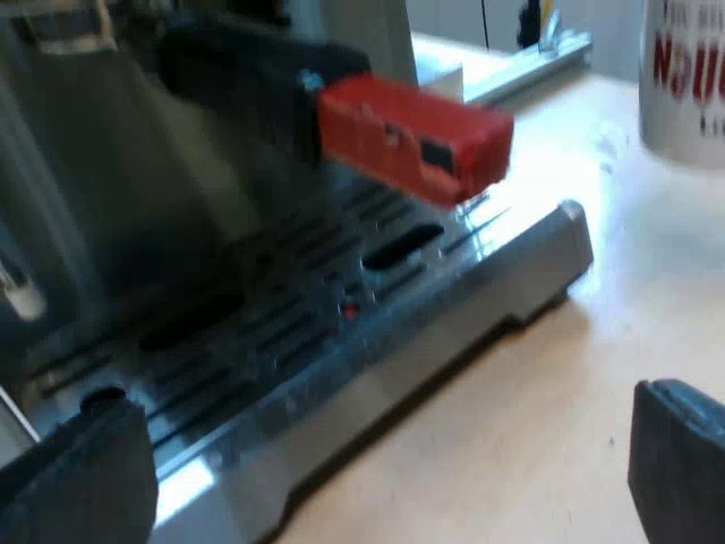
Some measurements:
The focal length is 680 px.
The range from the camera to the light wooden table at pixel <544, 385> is 35 cm.
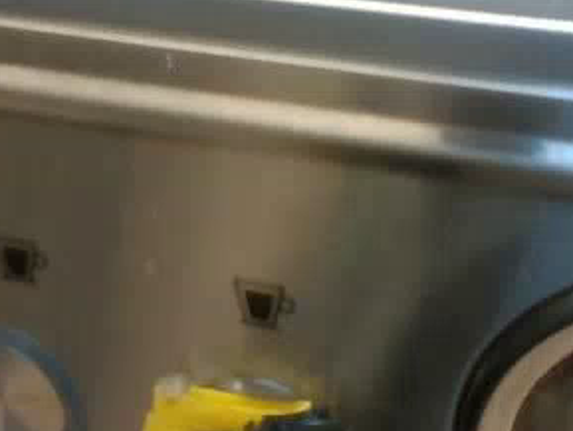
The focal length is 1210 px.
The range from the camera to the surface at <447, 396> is 12 cm.
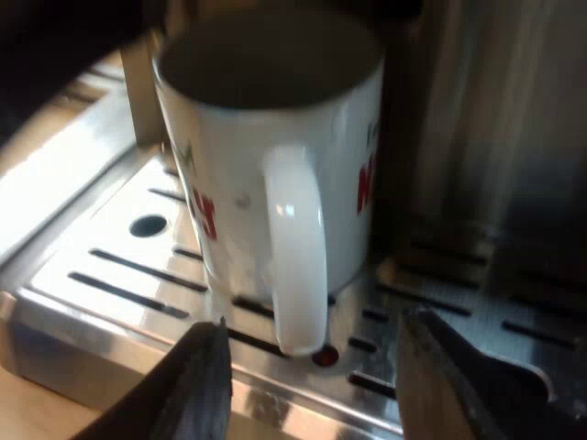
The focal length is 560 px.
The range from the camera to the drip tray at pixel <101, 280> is 25 cm.
